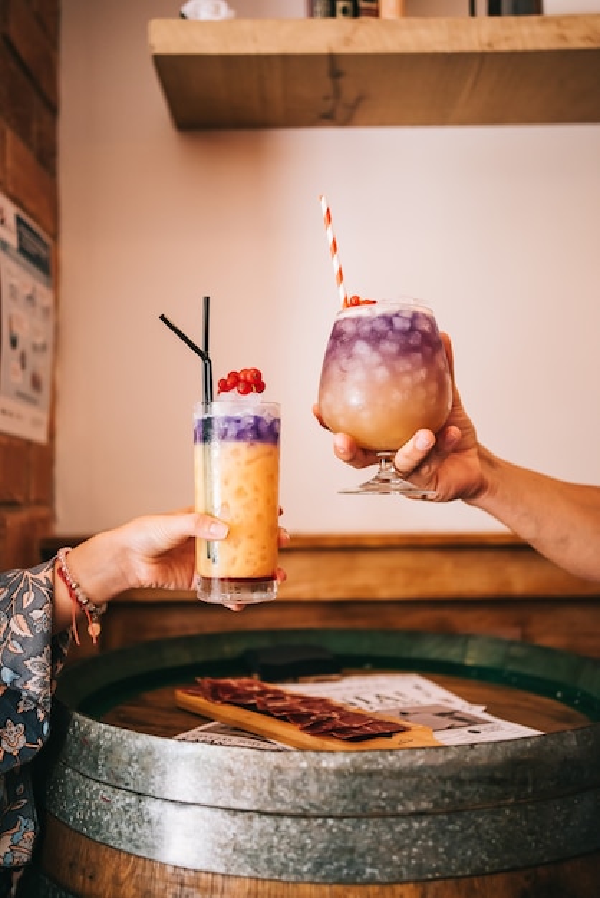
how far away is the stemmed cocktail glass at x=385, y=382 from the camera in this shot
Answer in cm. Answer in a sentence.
Relative to the camera, the stemmed cocktail glass at x=385, y=382 sits at a depth of 92.6cm.
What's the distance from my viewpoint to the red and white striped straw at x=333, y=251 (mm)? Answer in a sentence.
The distance from the camera to the red and white striped straw at x=333, y=251 is 1003mm.
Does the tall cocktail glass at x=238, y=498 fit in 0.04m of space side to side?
no
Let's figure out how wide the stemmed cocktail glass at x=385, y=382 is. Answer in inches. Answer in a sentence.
From the image, the width of the stemmed cocktail glass at x=385, y=382 is estimated at 3.8in.
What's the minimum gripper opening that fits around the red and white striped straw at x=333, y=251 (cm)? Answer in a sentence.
The real width of the red and white striped straw at x=333, y=251 is roughly 0.7cm.
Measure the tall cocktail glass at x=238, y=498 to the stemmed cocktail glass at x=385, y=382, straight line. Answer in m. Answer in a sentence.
The estimated distance from the stemmed cocktail glass at x=385, y=382 to the tall cocktail glass at x=238, y=498 is 0.135m.
